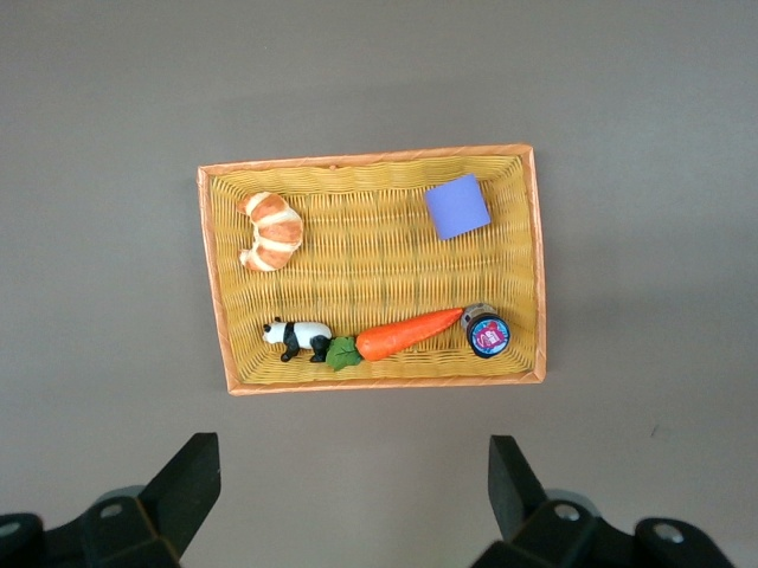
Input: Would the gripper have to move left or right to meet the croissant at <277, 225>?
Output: left
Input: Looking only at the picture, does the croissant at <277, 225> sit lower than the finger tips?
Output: no
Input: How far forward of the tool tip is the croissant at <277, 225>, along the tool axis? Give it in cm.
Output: around 40.6 cm
